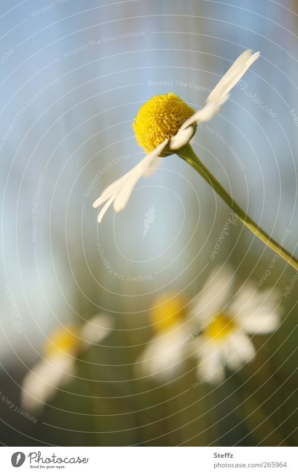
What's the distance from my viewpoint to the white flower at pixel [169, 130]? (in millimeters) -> 65 mm.
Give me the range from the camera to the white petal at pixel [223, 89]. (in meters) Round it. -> Approximately 0.07 m.
